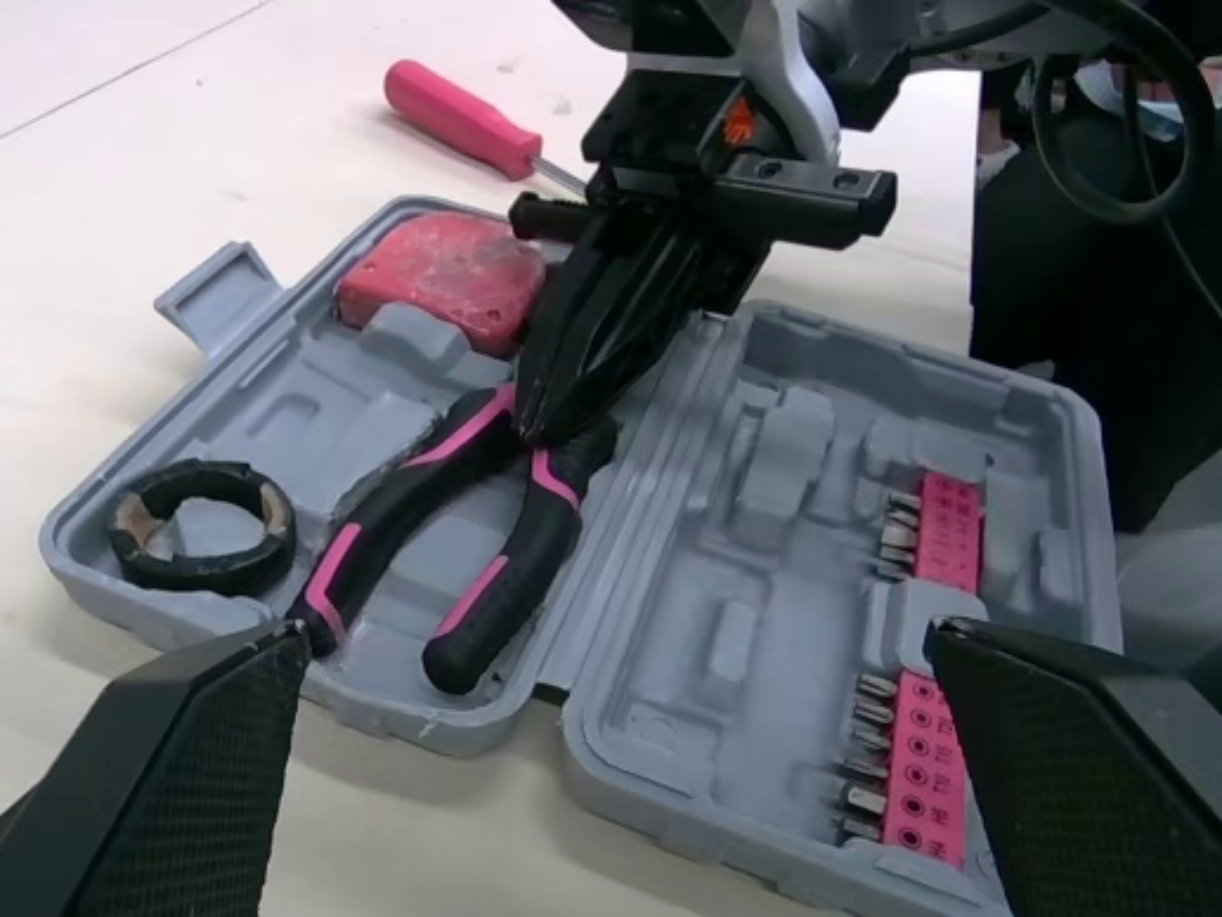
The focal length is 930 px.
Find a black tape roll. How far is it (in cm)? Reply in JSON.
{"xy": [150, 502], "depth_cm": 23.3}
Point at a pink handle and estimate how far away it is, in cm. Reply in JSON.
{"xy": [452, 116], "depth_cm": 41.4}
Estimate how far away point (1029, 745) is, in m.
0.083
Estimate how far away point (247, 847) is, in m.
0.084
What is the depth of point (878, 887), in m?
0.172
